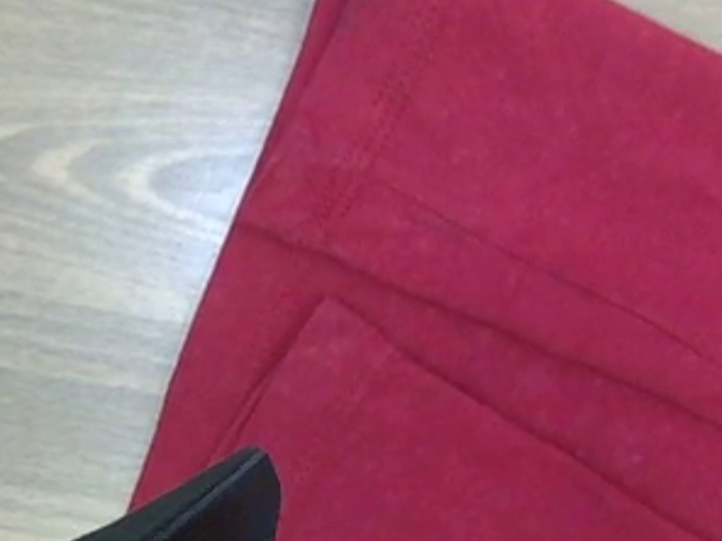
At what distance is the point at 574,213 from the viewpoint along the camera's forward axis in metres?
0.266

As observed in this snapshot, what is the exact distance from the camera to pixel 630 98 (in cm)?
26.5

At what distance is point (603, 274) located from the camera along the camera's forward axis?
264 millimetres

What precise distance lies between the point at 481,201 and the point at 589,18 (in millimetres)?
60

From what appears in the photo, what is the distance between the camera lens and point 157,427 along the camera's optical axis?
0.895 ft

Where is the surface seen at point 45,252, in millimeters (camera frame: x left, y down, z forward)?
(84, -4, 278)

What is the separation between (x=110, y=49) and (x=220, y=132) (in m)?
0.036

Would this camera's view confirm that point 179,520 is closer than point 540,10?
Yes

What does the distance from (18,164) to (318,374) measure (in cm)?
9.8

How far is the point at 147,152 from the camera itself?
10.89 inches

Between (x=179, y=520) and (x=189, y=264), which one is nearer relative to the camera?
(x=179, y=520)

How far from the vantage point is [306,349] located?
0.879 feet

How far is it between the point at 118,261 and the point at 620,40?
152mm

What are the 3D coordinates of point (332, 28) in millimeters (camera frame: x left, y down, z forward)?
(7, -65, 270)

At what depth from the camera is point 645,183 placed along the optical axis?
264mm

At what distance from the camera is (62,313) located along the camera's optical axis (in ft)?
0.910

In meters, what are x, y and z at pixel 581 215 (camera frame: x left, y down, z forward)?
(-0.062, -0.016, 0.265)

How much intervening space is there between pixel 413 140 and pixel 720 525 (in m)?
0.141

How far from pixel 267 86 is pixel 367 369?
3.24 inches

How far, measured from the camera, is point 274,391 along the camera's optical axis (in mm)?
269
